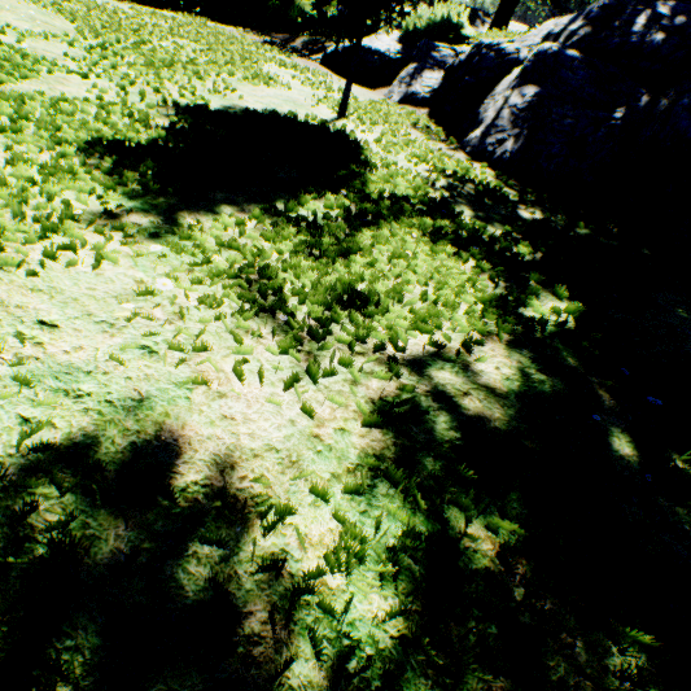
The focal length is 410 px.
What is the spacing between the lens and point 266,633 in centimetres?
121

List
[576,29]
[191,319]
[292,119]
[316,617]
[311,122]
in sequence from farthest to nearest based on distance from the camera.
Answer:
[576,29]
[311,122]
[292,119]
[191,319]
[316,617]

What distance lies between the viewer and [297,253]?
2918 millimetres

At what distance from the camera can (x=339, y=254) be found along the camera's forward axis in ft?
10.3

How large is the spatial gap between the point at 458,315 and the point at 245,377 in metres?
1.62

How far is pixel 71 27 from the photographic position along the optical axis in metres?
7.86

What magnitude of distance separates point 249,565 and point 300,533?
19 centimetres

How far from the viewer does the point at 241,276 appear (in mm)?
2598

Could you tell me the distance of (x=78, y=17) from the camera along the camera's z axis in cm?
894

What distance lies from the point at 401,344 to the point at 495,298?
44.5 inches

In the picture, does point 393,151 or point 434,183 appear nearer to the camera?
point 434,183

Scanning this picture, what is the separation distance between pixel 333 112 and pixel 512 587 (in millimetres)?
7887

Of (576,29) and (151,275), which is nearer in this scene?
(151,275)

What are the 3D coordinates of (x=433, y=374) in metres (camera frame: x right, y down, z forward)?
(0.50, 0.16, 2.39)

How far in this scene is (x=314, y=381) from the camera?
2.06 m

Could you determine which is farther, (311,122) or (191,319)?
(311,122)

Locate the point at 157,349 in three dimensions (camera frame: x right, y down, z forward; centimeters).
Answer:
(-89, 2, 192)

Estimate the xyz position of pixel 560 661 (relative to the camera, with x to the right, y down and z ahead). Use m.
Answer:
(0.70, 1.03, 1.39)

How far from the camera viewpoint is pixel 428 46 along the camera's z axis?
35.6 ft

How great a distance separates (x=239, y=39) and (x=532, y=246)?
44.3 ft

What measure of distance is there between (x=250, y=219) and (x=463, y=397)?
2132 mm

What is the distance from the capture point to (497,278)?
363 centimetres

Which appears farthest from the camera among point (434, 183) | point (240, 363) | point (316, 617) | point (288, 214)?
point (434, 183)
